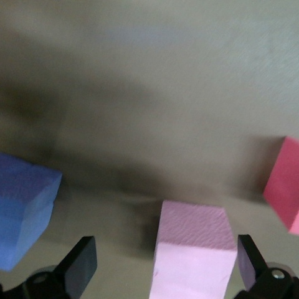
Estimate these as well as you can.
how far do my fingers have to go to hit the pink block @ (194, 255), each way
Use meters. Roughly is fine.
0.02 m right, 0.02 m down and 0.01 m forward to reach the pink block @ (194, 255).

